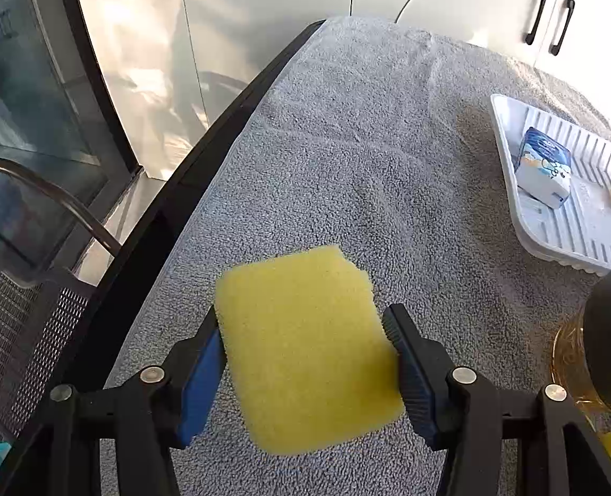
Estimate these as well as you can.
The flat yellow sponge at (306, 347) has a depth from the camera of 0.094 metres.
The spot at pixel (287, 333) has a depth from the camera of 0.096 metres.
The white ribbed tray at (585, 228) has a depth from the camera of 0.210 metres.
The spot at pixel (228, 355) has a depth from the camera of 0.096 metres.
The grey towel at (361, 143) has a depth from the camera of 0.253 metres.
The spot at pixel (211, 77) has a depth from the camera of 0.725 metres.
